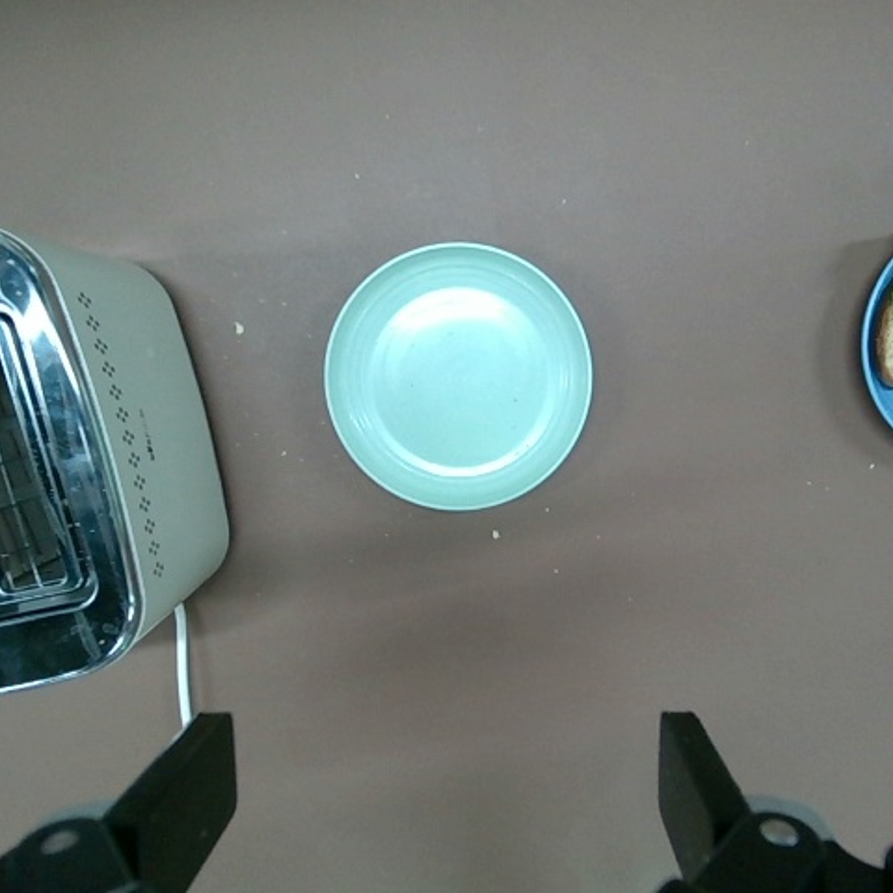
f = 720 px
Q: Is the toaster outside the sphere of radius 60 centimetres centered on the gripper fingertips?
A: no
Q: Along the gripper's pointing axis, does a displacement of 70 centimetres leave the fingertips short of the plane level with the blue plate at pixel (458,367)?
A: no
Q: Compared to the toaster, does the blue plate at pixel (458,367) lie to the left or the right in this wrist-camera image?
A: right
